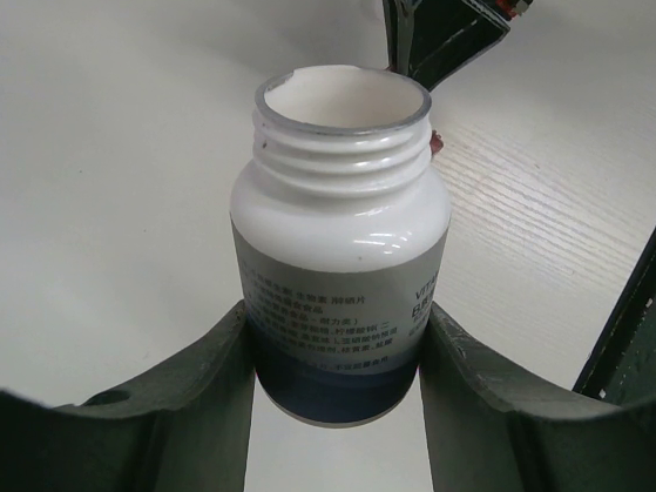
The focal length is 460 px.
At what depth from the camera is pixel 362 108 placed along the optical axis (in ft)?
0.35

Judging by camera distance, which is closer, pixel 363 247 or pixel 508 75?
pixel 363 247

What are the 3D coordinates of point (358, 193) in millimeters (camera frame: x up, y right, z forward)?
(10, 6, 87)

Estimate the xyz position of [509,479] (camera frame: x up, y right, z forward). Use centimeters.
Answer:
(-3.3, 2.5, 6.2)

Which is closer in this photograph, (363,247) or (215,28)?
(363,247)

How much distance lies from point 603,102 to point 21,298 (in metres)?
0.47

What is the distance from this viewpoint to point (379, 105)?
0.344 ft

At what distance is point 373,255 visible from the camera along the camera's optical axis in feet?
0.30

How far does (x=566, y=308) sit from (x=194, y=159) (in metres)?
0.31

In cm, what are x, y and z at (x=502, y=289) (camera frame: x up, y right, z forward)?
(-3.3, 13.2, 33.9)

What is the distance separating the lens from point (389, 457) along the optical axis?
1.093 ft

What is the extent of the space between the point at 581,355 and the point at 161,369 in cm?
33.2

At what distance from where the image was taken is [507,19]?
26.0cm

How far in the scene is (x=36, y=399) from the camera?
1.164ft

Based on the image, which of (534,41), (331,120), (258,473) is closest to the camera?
(331,120)

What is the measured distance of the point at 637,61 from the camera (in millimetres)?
349

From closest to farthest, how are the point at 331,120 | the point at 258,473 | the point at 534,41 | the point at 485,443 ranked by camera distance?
the point at 485,443 < the point at 331,120 < the point at 258,473 < the point at 534,41

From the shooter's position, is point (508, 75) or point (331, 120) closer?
point (331, 120)

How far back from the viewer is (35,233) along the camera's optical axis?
0.36 meters

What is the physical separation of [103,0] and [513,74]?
331 mm

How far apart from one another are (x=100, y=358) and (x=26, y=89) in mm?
220

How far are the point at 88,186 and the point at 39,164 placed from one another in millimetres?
43

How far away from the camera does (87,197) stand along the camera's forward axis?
364 mm
